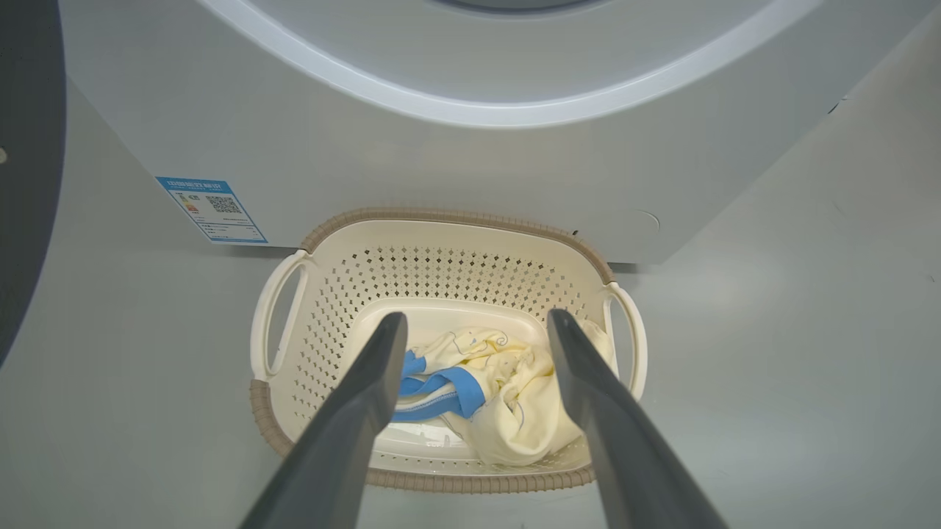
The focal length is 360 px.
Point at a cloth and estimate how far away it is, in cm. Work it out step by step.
Location: (478, 377)
Edges: (473, 446), (514, 341)
Apparent span = √((514 − 473)² + (446 − 341)²) = 113 px
Real span ≈ 9.6 cm
Distance from the camera = focal length × real span / apparent span = 360 × 9.6 / 113 = 30.6 cm
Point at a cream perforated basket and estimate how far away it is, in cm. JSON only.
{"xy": [462, 269], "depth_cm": 34.0}
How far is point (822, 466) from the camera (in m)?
0.371
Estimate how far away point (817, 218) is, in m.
0.572
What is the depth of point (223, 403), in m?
0.323
